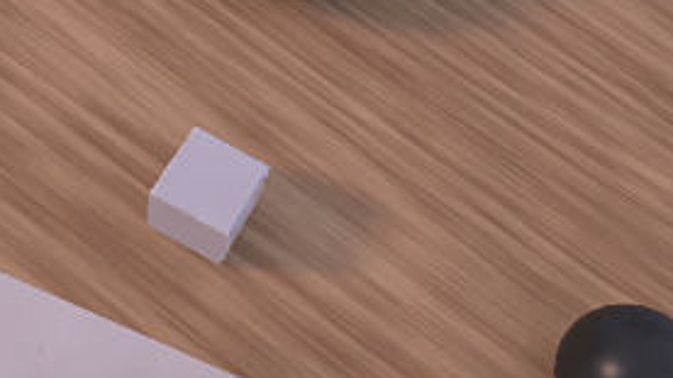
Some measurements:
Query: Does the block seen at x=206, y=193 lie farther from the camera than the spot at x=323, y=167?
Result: No
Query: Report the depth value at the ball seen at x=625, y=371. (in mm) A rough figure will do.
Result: 211
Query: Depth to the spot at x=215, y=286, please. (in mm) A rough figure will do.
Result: 230
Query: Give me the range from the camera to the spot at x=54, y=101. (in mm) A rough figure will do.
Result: 241
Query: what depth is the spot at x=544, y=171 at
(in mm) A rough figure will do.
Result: 281
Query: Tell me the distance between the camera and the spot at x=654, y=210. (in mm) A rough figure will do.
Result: 286
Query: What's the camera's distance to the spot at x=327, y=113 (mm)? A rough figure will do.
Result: 267
